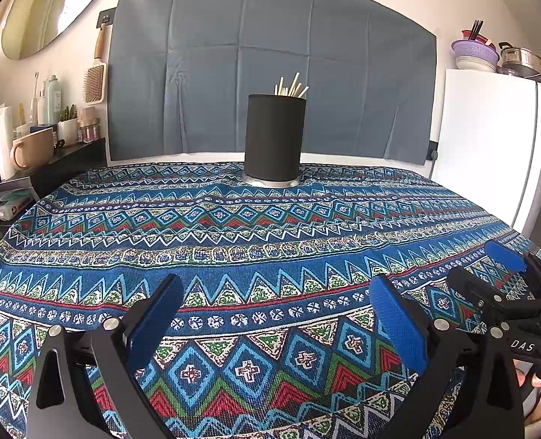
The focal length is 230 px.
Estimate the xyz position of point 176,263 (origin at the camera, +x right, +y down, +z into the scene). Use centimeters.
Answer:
(-8.9, 4.2, 20.3)

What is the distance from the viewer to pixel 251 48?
1.652 ft

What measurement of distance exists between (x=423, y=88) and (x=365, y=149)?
1.308 ft

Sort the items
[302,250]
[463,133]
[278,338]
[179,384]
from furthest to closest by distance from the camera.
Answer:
[463,133] > [302,250] > [278,338] > [179,384]

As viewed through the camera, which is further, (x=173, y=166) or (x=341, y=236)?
(x=173, y=166)

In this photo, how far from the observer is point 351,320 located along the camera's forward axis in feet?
0.522

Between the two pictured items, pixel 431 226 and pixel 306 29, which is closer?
pixel 431 226

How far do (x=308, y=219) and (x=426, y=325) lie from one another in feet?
0.828

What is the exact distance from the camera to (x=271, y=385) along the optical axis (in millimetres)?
111

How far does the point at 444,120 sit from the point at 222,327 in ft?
3.608

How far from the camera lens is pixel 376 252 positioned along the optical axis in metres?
0.245

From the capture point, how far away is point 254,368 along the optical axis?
12.2 cm

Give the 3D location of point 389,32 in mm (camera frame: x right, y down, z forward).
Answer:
(422, -663, 530)

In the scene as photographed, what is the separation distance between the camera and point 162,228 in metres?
0.254

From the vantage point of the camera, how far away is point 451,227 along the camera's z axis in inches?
12.48

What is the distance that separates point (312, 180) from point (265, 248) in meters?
0.250

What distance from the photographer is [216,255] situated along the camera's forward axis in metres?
0.222

